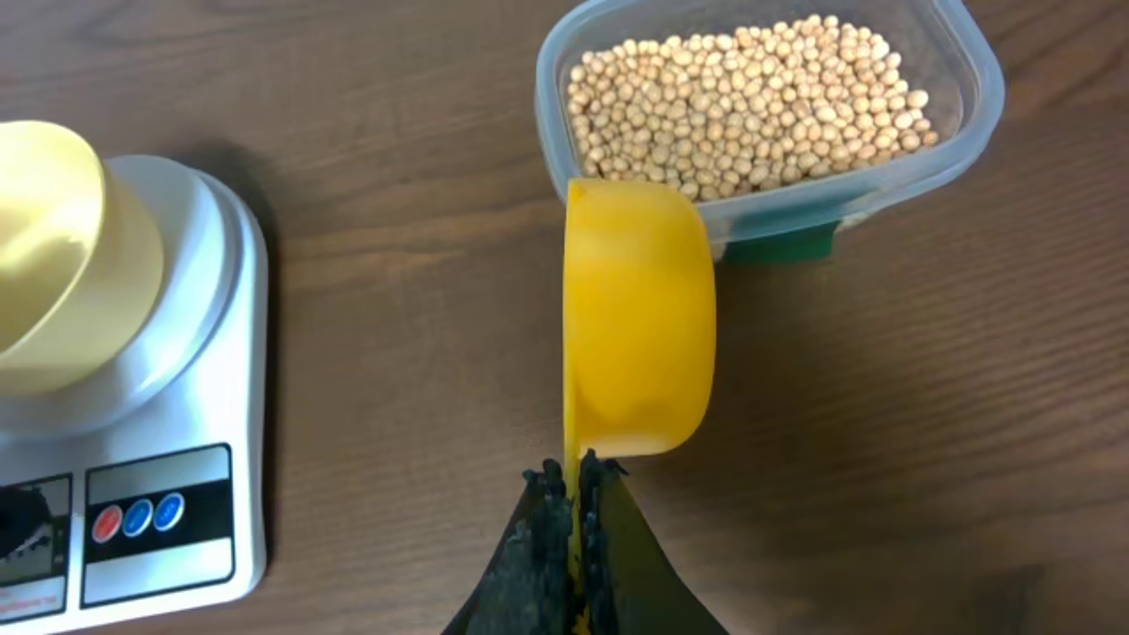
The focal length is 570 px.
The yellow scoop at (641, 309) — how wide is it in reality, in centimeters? 3.0 centimeters
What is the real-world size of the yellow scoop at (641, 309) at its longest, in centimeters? 5.6 centimeters
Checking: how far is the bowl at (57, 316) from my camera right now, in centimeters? 20.6 centimeters
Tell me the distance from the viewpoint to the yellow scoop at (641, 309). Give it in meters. 0.107 meters
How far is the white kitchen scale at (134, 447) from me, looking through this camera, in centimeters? 24.6 centimeters
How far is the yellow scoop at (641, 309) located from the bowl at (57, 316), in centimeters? 22.1 centimeters
